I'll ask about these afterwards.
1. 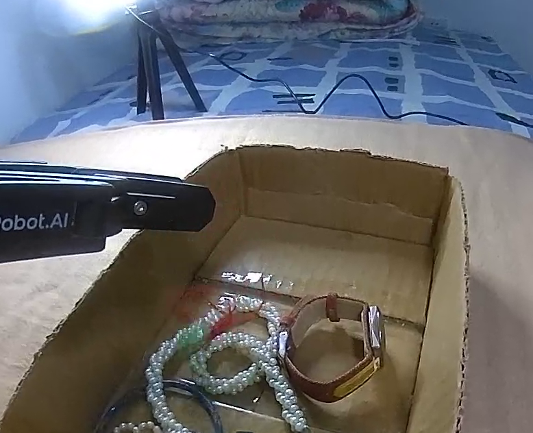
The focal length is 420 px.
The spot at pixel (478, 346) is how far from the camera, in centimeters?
The depth is 21.8 cm.

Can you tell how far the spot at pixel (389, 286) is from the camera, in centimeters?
I'd estimate 25.9 cm.

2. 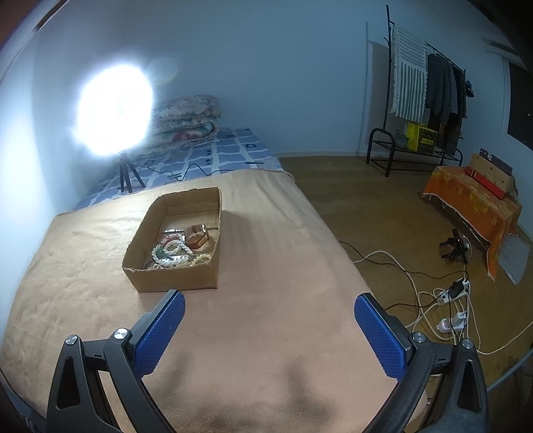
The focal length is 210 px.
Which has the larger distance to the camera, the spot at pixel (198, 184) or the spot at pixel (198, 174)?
The spot at pixel (198, 174) is the farther one.

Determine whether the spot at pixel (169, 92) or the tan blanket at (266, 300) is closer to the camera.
The tan blanket at (266, 300), I think.

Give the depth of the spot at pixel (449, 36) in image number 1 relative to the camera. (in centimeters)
That's 114.6 cm.

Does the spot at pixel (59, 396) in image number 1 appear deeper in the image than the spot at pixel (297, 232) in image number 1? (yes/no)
No.

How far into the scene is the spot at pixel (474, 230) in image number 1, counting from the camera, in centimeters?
Roughly 31.0 cm from the viewpoint.

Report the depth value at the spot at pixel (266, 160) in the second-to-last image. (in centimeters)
Roughly 31.8 cm from the viewpoint.

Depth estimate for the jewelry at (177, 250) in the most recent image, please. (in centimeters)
That's 39.0 cm.

